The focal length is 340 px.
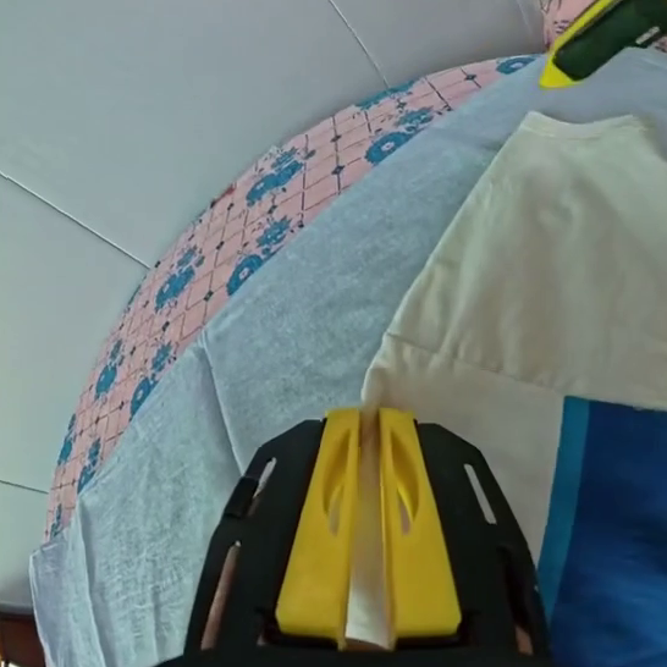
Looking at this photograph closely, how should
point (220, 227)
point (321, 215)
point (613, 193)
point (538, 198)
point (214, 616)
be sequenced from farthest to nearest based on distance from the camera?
point (220, 227) > point (321, 215) > point (538, 198) > point (613, 193) > point (214, 616)

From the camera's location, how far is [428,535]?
0.067 metres

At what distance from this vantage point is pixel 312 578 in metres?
0.058

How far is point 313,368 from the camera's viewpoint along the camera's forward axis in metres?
0.282

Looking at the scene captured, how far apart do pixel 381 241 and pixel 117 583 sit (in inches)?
19.36

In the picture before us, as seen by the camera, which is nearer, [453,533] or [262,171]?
[453,533]

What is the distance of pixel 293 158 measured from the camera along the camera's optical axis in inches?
20.96

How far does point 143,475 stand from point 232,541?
0.378 metres

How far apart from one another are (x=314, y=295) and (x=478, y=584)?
288 millimetres

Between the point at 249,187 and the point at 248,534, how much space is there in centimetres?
59.5

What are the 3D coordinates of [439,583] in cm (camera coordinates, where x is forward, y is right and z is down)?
(5.5, 2.1, 5.0)

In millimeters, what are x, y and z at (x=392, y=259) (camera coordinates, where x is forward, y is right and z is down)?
(291, 49, -64)

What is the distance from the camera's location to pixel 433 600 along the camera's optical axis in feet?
0.171

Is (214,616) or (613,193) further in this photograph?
(613,193)

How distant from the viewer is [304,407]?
0.267 metres

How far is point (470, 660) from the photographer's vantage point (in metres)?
0.036

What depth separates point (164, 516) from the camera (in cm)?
30.6

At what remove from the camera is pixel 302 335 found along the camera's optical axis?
1.012 ft

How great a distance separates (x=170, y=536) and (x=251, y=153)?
70.0cm

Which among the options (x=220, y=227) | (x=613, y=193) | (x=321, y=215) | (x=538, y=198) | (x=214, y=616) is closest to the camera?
(x=214, y=616)

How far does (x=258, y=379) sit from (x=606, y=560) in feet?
0.959

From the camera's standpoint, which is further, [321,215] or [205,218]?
[205,218]

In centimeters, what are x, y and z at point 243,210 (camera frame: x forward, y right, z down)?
(53.3, -14.1, -19.7)
